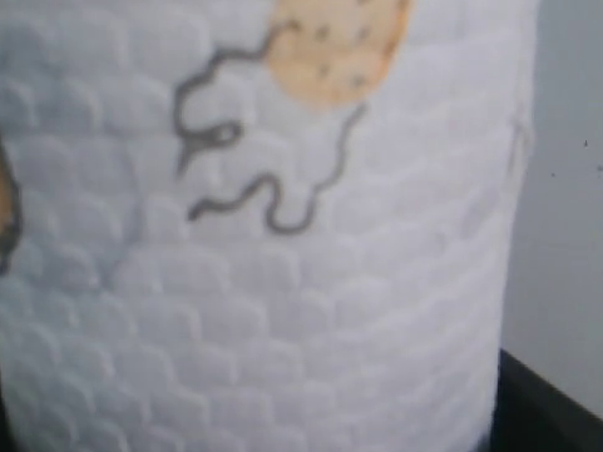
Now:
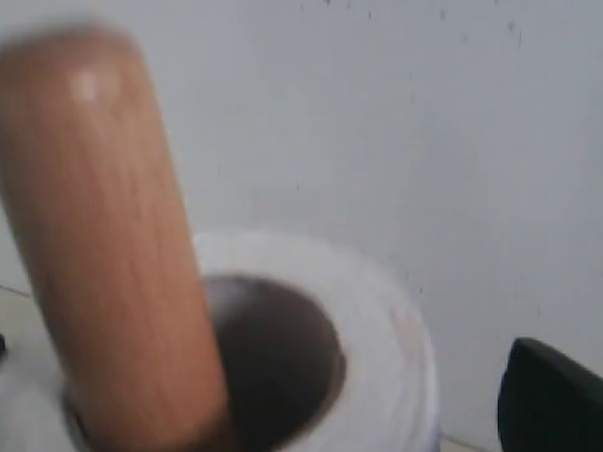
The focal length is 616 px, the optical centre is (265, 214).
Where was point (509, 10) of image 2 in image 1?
[598, 151]
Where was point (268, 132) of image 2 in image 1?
hidden
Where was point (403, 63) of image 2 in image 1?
hidden
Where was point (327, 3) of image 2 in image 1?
hidden
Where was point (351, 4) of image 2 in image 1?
hidden
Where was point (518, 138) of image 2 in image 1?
out of view
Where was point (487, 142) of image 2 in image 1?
[574, 266]
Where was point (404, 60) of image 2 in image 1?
hidden
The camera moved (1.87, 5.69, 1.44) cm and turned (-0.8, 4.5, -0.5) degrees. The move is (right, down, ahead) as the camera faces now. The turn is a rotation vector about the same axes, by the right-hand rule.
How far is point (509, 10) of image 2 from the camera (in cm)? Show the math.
Match in image 1: (598, 151)
Lens distortion: small
With the camera's turn undone = (598, 151) rotated by (0.8, -4.5, 0.5) degrees = (539, 147)
Shift in y = 147 - 10 = 137 px
Pixels from centre = 147 - 214 = -67 px
Depth = (focal length × move down - pixels from centre × move ahead) / shift = (616 × 5.69 - (-67) × 1.44) / 137 = (3505.04 - (-96.48)) / 137 = 3601.52 / 137 = 26.3 cm
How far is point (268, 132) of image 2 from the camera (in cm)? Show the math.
Match in image 1: hidden, so can't triangulate
Depth by eye ≈ 36.8 cm
